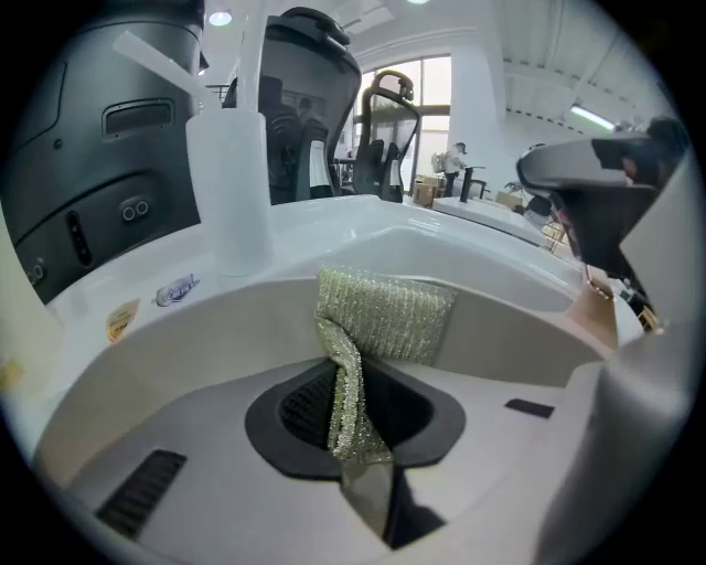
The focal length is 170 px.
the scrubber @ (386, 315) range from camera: 11 cm
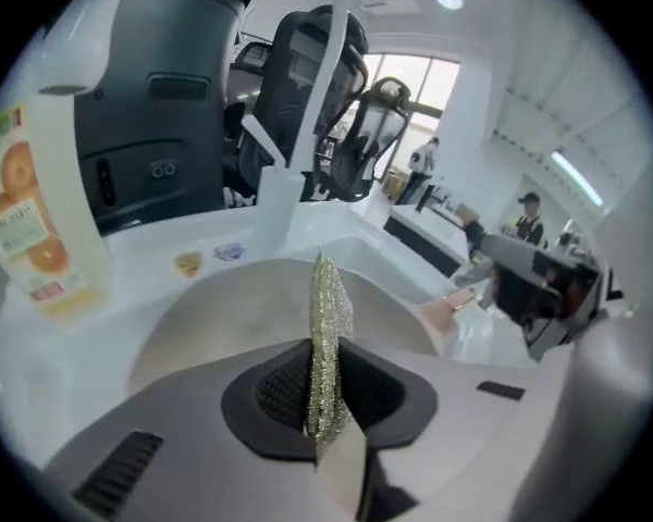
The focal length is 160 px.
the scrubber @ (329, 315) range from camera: 11 cm
